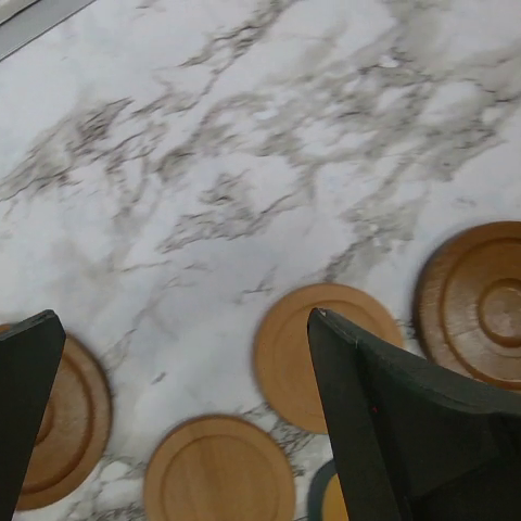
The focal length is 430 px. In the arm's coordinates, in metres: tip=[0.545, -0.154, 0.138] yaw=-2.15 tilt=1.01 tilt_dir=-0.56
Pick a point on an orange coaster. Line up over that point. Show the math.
Orange coaster: at (218, 467)
Spot straight below the gripper: (197, 320)
Offset right in the picture: about 0.012 m
Offset up in the picture: about -0.086 m
Picture right, in the arm's axes = (cos(yaw), sin(yaw)) = (cos(-2.15), sin(-2.15)) = (-0.547, -0.837)
Picture up, in the arm's axes = (-sin(yaw), cos(yaw)) = (0.837, -0.547)
Move = offset right * picture right + offset up * picture up = 0.012 * (-0.547, -0.837) + (-0.086) * (0.837, -0.547) = (-0.079, 0.037) m
New position = tip + move = (0.545, -0.154) + (-0.079, 0.037) = (0.466, -0.117) m
Length of the move = sqrt((-0.079)^2 + 0.037^2) = 0.087 m
Lined up before the move (within 0.02 m)? 0.087 >= 0.02, so no
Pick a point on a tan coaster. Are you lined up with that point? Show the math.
Tan coaster: at (76, 422)
Spot straight below the gripper: (197, 320)
Offset right in the picture: about -0.072 m
Offset up in the picture: about -0.060 m
Picture right, in the arm's axes = (cos(yaw), sin(yaw)) = (cos(-2.15), sin(-2.15)) = (-0.547, -0.837)
Picture up, in the arm's axes = (-sin(yaw), cos(yaw)) = (0.837, -0.547)
Move = offset right * picture right + offset up * picture up = -0.072 * (-0.547, -0.837) + (-0.060) * (0.837, -0.547) = (-0.011, 0.093) m
New position = tip + move = (0.545, -0.154) + (-0.011, 0.093) = (0.534, -0.061) m
Length of the move = sqrt((-0.011)^2 + 0.093^2) = 0.094 m
Lined up (within 0.02 m)? 0.094 >= 0.02, so no
